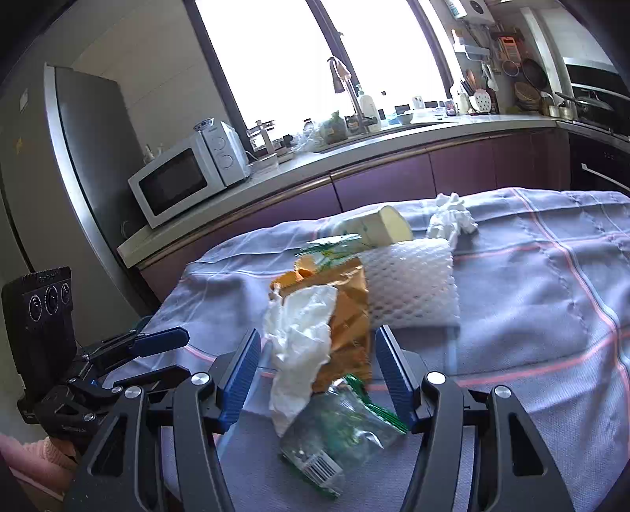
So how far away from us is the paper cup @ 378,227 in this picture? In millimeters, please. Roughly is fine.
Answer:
That's 222 millimetres.
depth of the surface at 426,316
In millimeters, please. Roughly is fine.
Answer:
About 177 millimetres from the camera.
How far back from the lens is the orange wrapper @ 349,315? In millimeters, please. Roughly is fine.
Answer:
Close to 182 millimetres.
